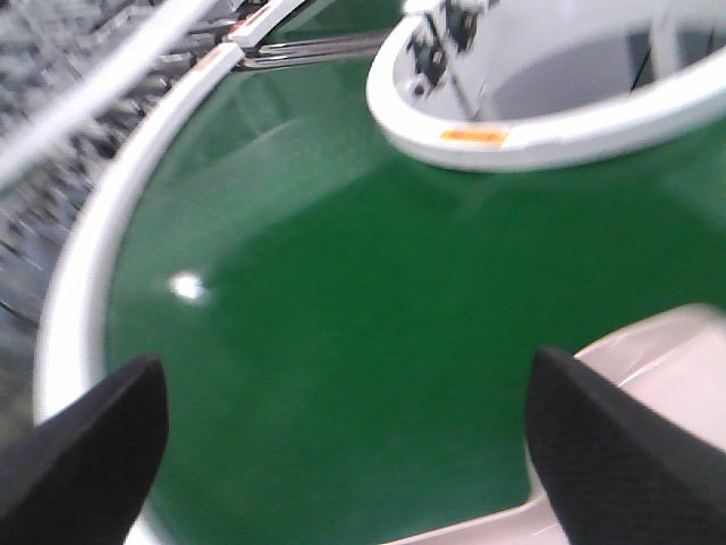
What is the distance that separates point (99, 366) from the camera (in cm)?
68.4

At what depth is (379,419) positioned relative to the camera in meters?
0.480

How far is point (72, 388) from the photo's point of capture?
24.81 inches

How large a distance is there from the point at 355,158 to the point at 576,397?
2.292 feet

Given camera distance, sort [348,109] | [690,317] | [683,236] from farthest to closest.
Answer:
[348,109] > [683,236] > [690,317]

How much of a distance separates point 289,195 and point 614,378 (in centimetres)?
50.5

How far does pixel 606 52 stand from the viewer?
40.80 inches

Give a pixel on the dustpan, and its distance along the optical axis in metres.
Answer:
(668, 352), 0.401 metres

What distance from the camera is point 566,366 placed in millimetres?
106

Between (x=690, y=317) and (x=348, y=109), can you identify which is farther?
(x=348, y=109)

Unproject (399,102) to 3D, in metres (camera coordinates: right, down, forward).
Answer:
(0.067, -0.195, 0.753)

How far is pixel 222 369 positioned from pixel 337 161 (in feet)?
1.103

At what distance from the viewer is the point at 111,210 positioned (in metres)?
0.974

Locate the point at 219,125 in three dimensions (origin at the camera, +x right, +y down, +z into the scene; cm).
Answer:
(-25.1, -23.6, 108.2)

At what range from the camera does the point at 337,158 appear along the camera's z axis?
80.1 cm

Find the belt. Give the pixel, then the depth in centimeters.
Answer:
(339, 262), 64.2 centimeters

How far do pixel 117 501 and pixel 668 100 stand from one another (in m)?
0.580

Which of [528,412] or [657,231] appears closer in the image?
[528,412]

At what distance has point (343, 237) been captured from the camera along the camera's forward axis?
2.198 feet
